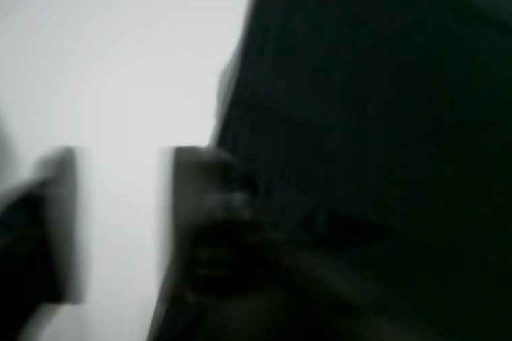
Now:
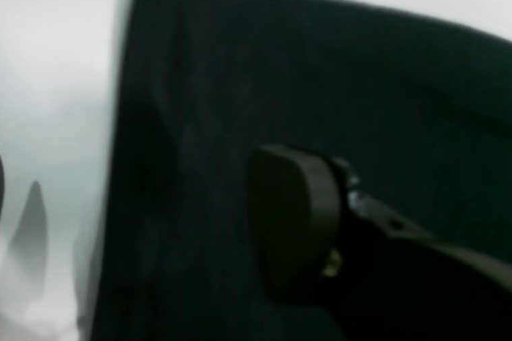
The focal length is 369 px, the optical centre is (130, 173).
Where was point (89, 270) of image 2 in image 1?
[226, 87]
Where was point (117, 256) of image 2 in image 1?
[246, 81]
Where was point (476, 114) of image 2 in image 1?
out of view
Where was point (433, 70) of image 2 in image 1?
out of view
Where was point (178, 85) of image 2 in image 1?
out of view
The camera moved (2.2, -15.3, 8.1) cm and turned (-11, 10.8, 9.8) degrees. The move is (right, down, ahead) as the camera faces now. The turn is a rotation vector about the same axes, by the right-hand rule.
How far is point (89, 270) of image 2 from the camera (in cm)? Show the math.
Same point in image 1: (226, 87)
Lens distortion: small
Without the rotation = (226, 87) rotated by (11, -10.8, -9.8) degrees = (136, 1)
Parallax in y = 1 - 270 = -269 px
Pixels from centre = 1 - 173 = -172 px
Depth = (focal length * move down - pixels from centre * move ahead) / parallax = (369 * (-15.3) - (-172) * 8.1) / (-269) = (-5645.7 - (-1393.2)) / (-269) = -4252.5 / (-269) = 15.8 cm
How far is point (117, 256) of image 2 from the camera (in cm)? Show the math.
Same point in image 1: (246, 81)
Lens distortion: small
Without the rotation = (246, 81) rotated by (11, -10.8, -9.8) degrees = (155, -7)
Parallax in y = -7 - 256 = -263 px
Pixels from centre = -7 - 173 = -180 px
Depth = (focal length * move down - pixels from centre * move ahead) / parallax = (369 * (-15.3) - (-180) * 8.1) / (-263) = (-5645.7 - (-1458)) / (-263) = -4187.7 / (-263) = 15.9 cm
